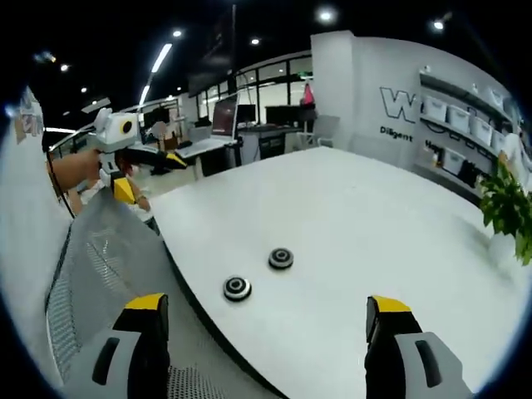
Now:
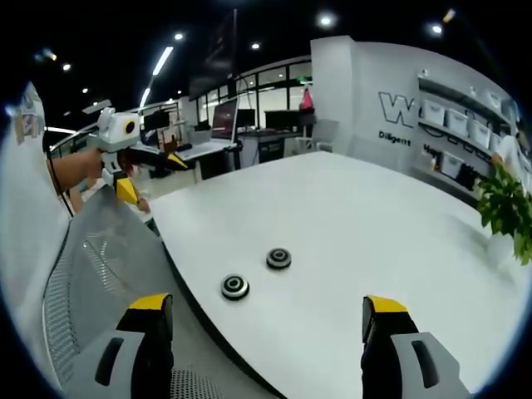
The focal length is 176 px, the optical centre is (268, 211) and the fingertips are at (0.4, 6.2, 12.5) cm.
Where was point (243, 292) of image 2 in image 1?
[245, 294]
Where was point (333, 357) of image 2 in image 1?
[338, 356]
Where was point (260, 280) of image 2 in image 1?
[262, 281]
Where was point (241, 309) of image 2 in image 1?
[243, 310]
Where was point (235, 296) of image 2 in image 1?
[237, 297]
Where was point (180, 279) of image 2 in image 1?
[182, 279]
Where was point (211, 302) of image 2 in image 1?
[213, 303]
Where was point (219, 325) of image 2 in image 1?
[221, 326]
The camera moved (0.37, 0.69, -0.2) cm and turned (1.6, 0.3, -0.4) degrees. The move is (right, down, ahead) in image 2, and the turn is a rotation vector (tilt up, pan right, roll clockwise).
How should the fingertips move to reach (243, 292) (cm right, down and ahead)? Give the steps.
Match in image 1: (245, 294)
Lens distortion: small
Without the rotation = (245, 294) rotated by (-1.6, -0.3, 0.4) degrees = (243, 300)
Parallax in y = 300 - 292 = 8 px, too small to triangulate
Depth by eye: about 23.7 cm
Right of the camera: about -3.5 cm
Down from the camera: about 11.9 cm
From the fingertips = (right, down, depth) - fingertips = (-3.5, 11.9, 23.7) - (0.4, 6.2, 12.5) = (-3.9, 5.7, 11.2) cm
Is that point where the fingertips would close? no
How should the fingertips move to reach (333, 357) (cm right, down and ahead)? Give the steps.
Match in image 1: (338, 356)
Lens distortion: too large to triangulate
Depth by eye: about 15.5 cm
Right of the camera: about 8.3 cm
Down from the camera: about 18.4 cm
From the fingertips = (right, down, depth) - fingertips = (8.3, 18.4, 15.5) - (0.4, 6.2, 12.5) = (7.9, 12.2, 3.0) cm
Is that point where the fingertips would close? no
